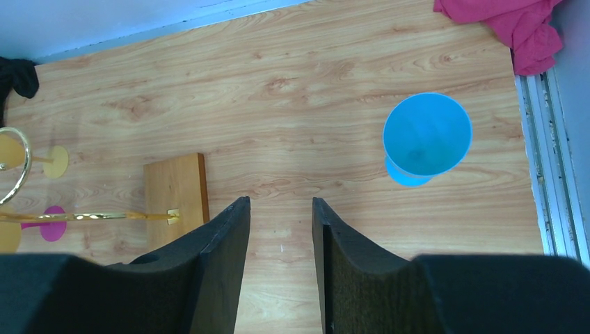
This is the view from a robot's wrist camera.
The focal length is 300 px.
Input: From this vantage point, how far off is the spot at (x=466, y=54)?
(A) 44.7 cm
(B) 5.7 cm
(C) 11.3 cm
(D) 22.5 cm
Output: A
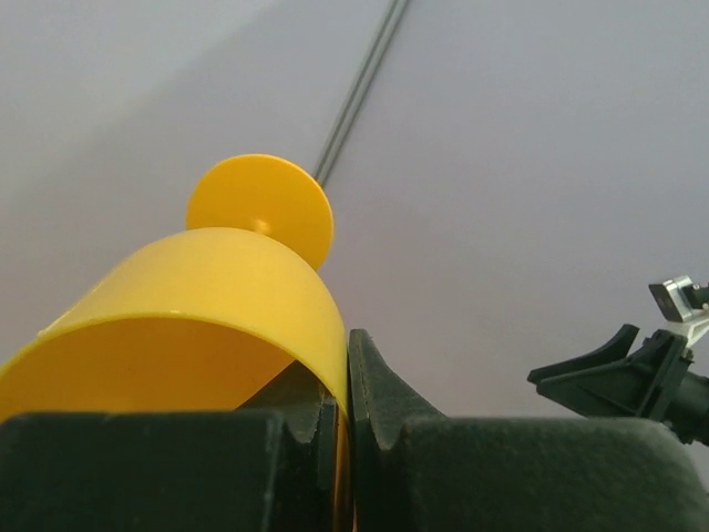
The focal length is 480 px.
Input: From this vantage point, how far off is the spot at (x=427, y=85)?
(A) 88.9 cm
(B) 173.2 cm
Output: A
